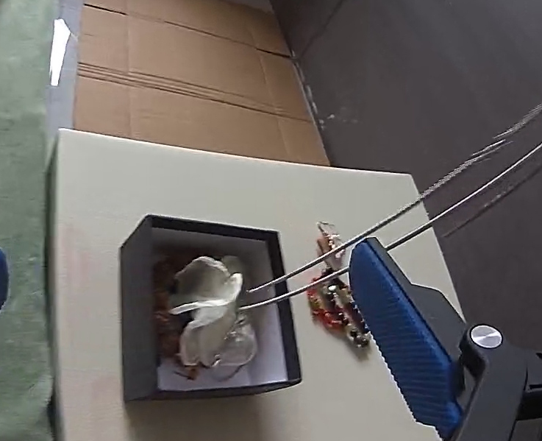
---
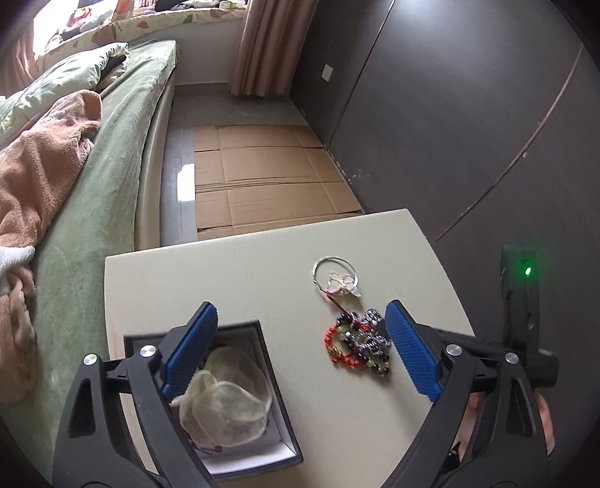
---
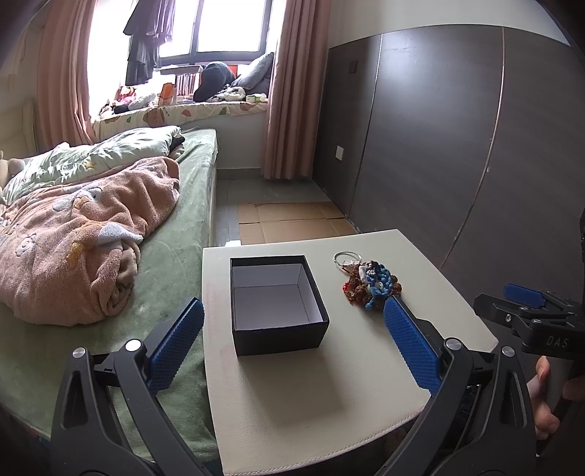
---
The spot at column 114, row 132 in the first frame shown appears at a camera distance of 0.91 m.
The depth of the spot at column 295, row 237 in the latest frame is 1.23 m.
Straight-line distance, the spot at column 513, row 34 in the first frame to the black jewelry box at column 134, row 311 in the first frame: 0.89 m.
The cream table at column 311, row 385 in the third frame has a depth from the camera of 0.21 m.
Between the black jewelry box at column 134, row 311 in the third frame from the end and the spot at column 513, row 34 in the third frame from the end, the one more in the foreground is the black jewelry box at column 134, row 311 in the third frame from the end.
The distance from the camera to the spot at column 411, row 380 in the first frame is 0.09 m.
